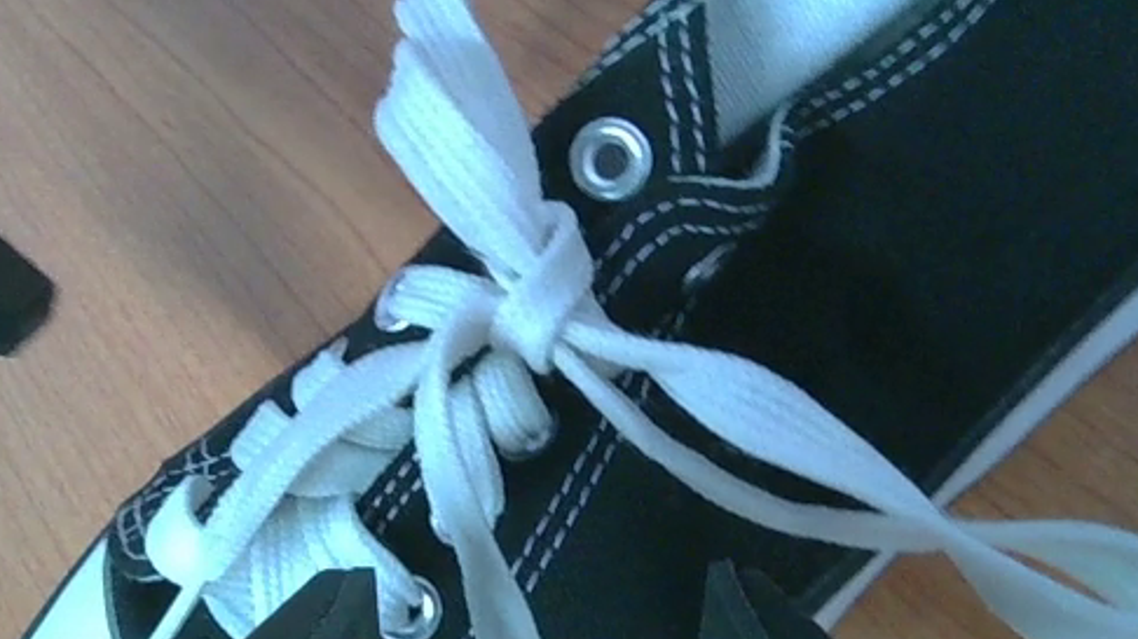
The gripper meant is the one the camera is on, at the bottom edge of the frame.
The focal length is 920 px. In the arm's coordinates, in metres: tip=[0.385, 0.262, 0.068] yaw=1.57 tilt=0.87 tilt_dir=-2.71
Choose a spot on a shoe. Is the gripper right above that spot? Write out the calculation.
Shoe: at (935, 129)
Going straight down, the gripper lands at: (637, 615)
Gap right in the image ≈ 0.044 m
Gap up in the image ≈ 0.057 m
Image right, in the arm's axes = (cos(yaw), sin(yaw)) = (cos(1.57), sin(1.57)) = (0.001, 1.000)
Image up, in the arm's axes = (-sin(yaw), cos(yaw)) = (-1.000, 0.001)
Move = gap right * image right + gap up * image up = 0.044 * (0.001, 1.000) + 0.057 * (-1.000, 0.001) = (-0.057, 0.044) m
New position = tip + move = (0.385, 0.262) + (-0.057, 0.044) = (0.328, 0.306) m
Length of the move = sqrt((-0.057)^2 + 0.044^2) = 0.072 m
Lined up (within 0.02 m)? 0.072 >= 0.02, so no
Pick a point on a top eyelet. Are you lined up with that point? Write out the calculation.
Top eyelet: at (607, 153)
Going straight down, the gripper lands at: (637, 615)
Gap right in the image ≈ 0.009 m, after correcting for the viewing angle (in raw pixels, the point is left of the landing spot)
Gap up in the image ≈ 0.051 m
Image right, in the arm's axes = (cos(yaw), sin(yaw)) = (cos(1.57), sin(1.57)) = (0.001, 1.000)
Image up, in the arm's axes = (-sin(yaw), cos(yaw)) = (-1.000, 0.001)
Move = gap right * image right + gap up * image up = 0.009 * (0.001, 1.000) + 0.051 * (-1.000, 0.001) = (-0.051, 0.009) m
New position = tip + move = (0.385, 0.262) + (-0.051, 0.009) = (0.334, 0.271) m
Length of the move = sqrt((-0.051)^2 + 0.009^2) = 0.052 m
Lined up (within 0.02 m)? 0.052 >= 0.02, so no
